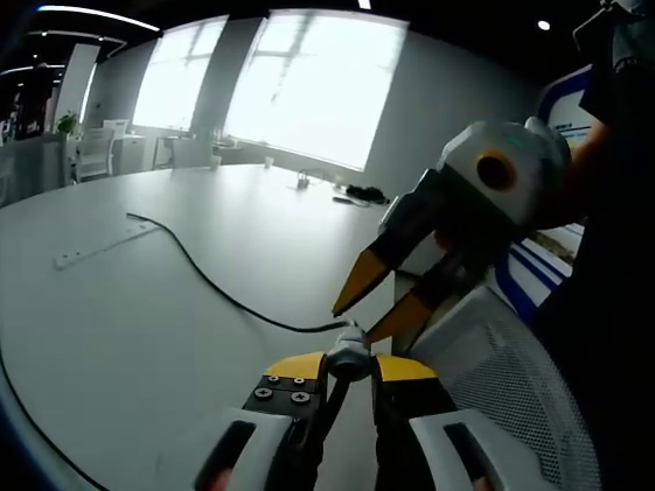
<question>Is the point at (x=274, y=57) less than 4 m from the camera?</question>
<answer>Yes.</answer>
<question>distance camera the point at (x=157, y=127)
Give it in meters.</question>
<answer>3.20</answer>
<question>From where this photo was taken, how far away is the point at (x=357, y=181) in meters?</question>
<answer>2.54</answer>
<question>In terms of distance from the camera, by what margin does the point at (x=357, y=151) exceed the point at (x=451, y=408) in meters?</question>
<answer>2.48</answer>
